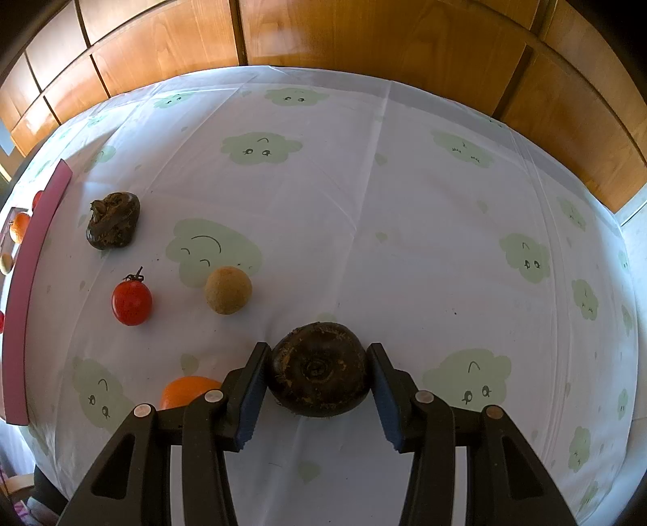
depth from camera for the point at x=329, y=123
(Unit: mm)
186
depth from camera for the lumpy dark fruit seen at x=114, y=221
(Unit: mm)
123
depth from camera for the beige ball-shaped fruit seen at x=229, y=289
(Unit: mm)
114
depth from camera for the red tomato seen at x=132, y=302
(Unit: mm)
107
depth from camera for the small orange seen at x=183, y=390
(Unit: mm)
90
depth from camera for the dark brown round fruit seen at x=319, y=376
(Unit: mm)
97
